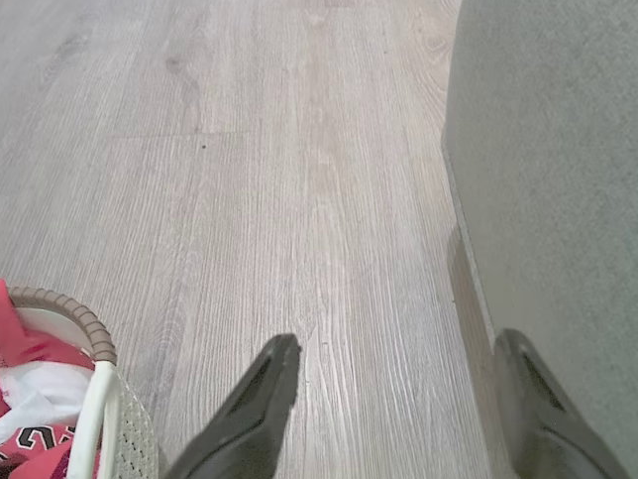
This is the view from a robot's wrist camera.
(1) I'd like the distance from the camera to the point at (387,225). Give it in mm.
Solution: 550 millimeters
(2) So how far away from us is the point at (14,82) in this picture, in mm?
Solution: 769 millimeters
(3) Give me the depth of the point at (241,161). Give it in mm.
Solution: 634 millimeters
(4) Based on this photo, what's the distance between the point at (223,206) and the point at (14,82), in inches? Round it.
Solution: 16 inches
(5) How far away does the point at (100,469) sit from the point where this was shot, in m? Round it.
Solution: 0.26 meters
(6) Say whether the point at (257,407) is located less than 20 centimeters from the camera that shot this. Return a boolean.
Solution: True
